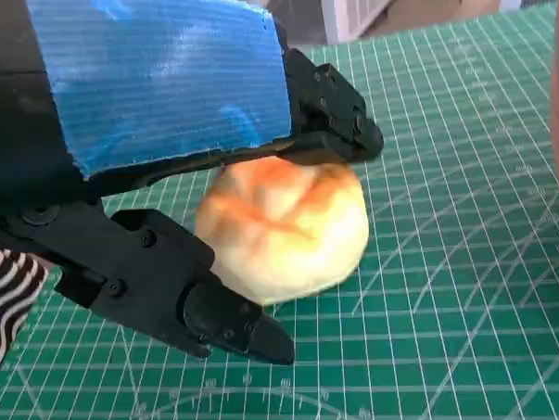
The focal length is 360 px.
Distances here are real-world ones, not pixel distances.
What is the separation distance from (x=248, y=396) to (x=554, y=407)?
0.104 m

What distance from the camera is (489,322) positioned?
13.8 centimetres

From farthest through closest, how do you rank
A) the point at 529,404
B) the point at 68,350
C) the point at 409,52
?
the point at 409,52, the point at 68,350, the point at 529,404

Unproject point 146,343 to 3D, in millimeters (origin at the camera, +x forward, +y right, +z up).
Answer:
(165, -61, -61)

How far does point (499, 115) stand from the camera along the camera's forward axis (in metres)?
0.205

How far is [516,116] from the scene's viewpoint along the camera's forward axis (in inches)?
7.95

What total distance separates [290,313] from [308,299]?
10mm

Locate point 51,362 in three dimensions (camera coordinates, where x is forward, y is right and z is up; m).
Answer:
(0.169, -0.107, -0.072)

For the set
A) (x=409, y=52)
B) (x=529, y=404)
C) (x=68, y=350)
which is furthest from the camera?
(x=409, y=52)

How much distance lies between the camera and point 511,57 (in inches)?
9.26

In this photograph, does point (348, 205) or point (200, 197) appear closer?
point (348, 205)

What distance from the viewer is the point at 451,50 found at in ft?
0.840

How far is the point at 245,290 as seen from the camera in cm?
13.6

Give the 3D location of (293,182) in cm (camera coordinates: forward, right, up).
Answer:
(14.5, 0.6, 1.1)

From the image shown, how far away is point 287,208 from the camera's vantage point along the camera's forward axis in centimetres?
14.2

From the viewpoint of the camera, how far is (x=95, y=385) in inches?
6.19

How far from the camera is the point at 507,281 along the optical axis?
14.6 cm

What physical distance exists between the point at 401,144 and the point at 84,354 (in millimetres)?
197

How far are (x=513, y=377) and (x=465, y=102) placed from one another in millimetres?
158

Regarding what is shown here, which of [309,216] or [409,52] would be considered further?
[409,52]

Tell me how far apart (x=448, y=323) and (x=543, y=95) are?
6.07 inches

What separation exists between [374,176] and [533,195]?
0.074 meters

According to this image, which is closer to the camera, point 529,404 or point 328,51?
point 529,404
